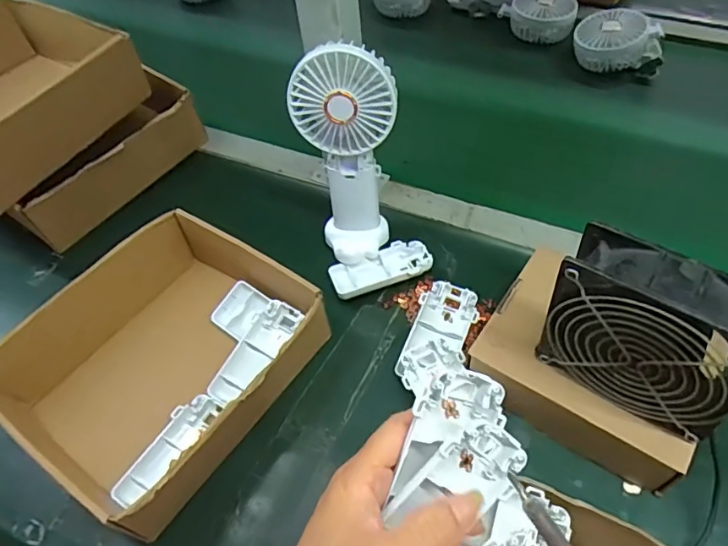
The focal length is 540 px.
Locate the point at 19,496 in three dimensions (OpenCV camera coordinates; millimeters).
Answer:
(-260, 169, 421)

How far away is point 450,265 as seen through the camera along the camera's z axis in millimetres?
519

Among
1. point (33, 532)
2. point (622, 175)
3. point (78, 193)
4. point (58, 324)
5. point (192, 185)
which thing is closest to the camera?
point (33, 532)

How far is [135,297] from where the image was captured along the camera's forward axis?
19.99 inches

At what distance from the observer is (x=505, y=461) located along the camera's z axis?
0.926ft

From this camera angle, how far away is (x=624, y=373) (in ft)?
1.12

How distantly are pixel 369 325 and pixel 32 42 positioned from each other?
51.6cm

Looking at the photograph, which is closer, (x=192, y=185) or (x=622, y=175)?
(x=192, y=185)

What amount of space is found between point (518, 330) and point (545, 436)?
88mm

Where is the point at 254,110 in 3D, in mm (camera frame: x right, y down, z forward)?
(-141, -211, 706)

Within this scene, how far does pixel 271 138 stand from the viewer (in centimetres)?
72.7

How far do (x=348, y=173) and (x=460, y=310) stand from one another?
6.21 inches

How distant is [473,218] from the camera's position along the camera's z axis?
54.8 centimetres

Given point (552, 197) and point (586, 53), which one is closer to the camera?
point (586, 53)

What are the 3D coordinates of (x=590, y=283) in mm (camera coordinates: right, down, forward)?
(133, 6, 309)

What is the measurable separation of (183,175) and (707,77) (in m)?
0.69

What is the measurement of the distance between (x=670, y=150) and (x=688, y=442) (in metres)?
0.55

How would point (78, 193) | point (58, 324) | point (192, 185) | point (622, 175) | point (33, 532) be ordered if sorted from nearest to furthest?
point (33, 532)
point (58, 324)
point (78, 193)
point (192, 185)
point (622, 175)

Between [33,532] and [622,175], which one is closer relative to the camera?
[33,532]

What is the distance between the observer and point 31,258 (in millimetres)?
562

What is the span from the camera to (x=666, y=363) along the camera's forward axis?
12.20 inches

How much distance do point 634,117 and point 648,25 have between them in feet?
0.46

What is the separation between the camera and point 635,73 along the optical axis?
26.66 inches
